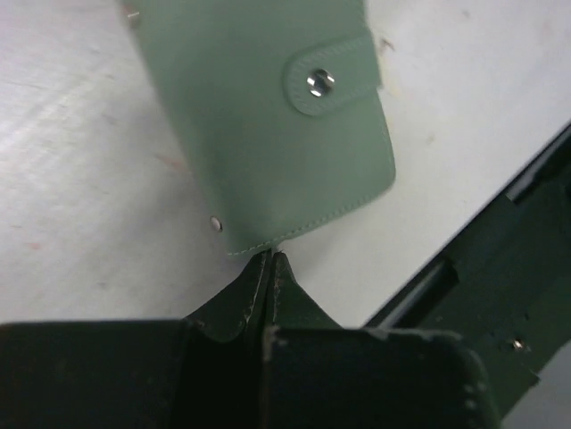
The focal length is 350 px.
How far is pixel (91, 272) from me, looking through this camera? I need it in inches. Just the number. 5.0
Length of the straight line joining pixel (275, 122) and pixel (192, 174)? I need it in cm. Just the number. 3.7
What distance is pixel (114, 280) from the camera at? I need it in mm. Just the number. 132
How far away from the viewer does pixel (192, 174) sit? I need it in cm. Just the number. 13.2
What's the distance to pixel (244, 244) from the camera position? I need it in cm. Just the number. 14.4
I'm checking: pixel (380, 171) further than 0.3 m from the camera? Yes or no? No.
